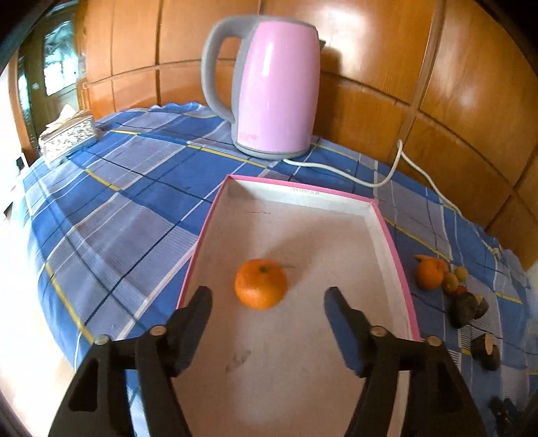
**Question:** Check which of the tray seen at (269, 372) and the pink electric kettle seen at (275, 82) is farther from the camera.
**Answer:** the pink electric kettle

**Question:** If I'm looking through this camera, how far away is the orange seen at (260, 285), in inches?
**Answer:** around 5.5in

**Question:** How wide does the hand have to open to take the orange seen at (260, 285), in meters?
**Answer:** around 0.039m

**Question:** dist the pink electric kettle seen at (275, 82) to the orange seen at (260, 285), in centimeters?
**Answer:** around 26.6cm

